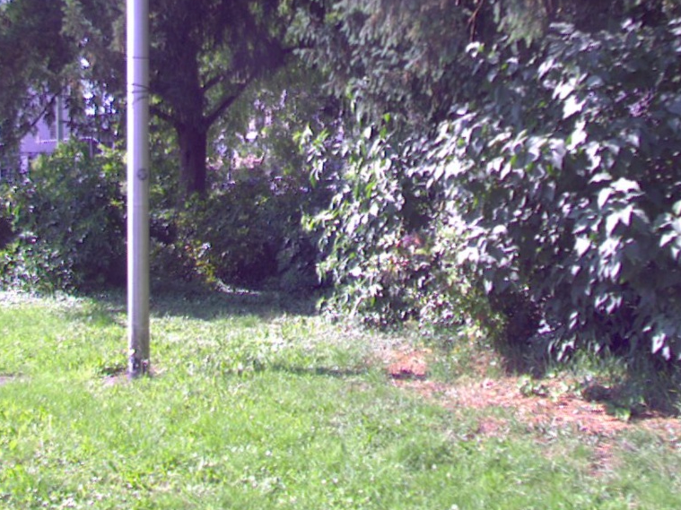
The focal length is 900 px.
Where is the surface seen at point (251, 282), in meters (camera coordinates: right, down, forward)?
(-1.15, 0.34, 11.64)

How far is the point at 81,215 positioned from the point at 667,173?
7542 mm

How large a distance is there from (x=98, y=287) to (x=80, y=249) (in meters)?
0.51

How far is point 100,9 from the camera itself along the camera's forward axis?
394 inches

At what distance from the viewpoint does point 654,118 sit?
4.17 meters

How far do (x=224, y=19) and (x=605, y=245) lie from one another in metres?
7.61

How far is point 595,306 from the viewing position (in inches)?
214

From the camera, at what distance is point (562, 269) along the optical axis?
17.7 feet

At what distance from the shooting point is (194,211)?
1402cm

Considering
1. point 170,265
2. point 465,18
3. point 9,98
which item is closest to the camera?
point 465,18

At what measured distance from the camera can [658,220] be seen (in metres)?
3.98

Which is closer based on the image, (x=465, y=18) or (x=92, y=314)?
(x=465, y=18)

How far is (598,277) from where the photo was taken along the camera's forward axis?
481 cm

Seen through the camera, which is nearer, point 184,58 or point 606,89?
point 606,89

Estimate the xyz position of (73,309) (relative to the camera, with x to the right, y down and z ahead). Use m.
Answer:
(-2.85, 0.56, 9.57)

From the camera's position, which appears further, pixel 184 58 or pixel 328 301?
pixel 184 58

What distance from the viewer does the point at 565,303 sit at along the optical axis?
216 inches

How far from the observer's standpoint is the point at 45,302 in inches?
398

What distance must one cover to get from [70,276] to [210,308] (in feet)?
6.07

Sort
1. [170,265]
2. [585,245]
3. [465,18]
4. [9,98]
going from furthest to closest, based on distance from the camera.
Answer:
[170,265], [9,98], [585,245], [465,18]

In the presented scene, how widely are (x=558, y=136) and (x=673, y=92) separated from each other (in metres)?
0.87

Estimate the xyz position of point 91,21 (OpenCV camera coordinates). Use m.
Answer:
(-2.74, -2.49, 9.58)

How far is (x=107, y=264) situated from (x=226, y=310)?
1.64 m
